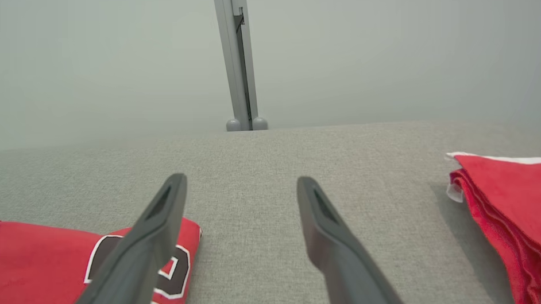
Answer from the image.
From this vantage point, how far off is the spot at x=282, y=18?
About 613 mm.
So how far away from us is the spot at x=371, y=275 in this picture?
The depth is 69 mm.
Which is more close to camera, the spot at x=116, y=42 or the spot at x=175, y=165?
The spot at x=175, y=165, I think.
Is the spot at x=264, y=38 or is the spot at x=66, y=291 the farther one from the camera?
I'd go with the spot at x=264, y=38.
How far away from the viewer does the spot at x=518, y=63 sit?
It's 630 mm away.
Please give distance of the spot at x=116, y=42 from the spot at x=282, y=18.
Around 397 mm.
